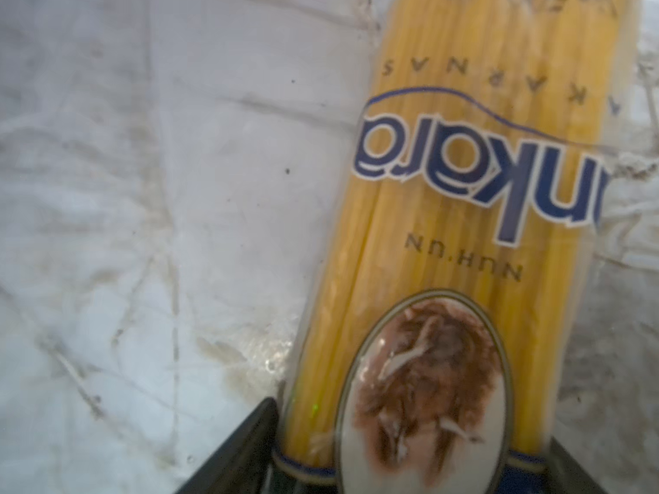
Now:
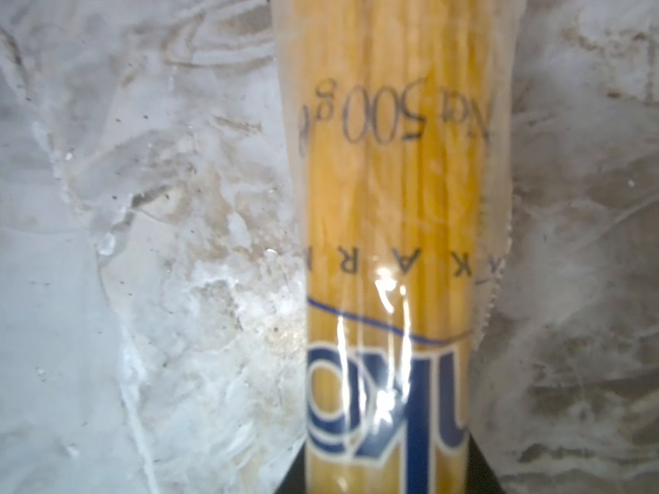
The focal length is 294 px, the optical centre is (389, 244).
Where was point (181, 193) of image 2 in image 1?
[594, 397]
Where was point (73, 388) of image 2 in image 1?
out of view
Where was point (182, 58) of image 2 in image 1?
[611, 254]
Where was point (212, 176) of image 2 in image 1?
[630, 385]
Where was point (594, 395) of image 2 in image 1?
out of view
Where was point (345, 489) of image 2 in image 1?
moved
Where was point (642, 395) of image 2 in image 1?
out of view
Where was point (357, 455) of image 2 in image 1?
moved
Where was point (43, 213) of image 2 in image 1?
hidden
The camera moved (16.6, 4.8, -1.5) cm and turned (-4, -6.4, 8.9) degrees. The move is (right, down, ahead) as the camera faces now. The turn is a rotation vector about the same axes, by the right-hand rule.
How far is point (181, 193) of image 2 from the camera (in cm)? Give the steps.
Match in image 1: (594, 397)
Lens distortion: small, but non-square pixels can throw off triangulation
Depth ≈ 10.9 cm
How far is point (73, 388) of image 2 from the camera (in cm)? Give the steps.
Match in image 1: out of view, so can't triangulate
Depth ≈ 11.5 cm
